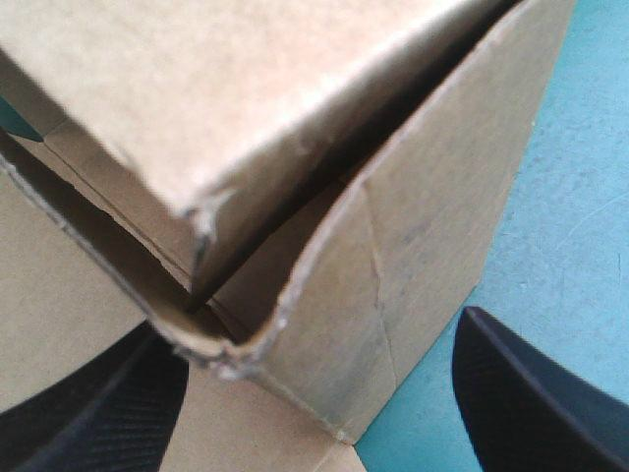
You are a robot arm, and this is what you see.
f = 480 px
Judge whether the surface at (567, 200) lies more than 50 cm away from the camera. No.
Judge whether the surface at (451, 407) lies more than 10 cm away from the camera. Yes.
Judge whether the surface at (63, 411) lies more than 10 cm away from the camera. No.
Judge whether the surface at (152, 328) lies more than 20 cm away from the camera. No.
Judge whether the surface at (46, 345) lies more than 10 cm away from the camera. Yes.
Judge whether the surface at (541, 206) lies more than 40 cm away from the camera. No.
